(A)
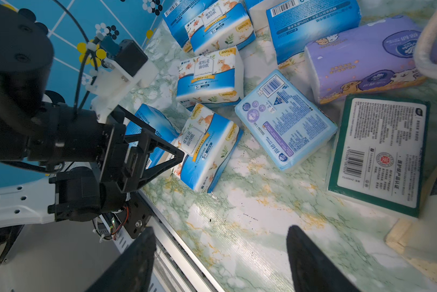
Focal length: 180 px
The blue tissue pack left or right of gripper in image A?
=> right
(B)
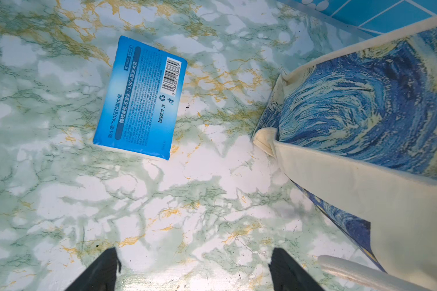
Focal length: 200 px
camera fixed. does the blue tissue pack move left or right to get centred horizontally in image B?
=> right
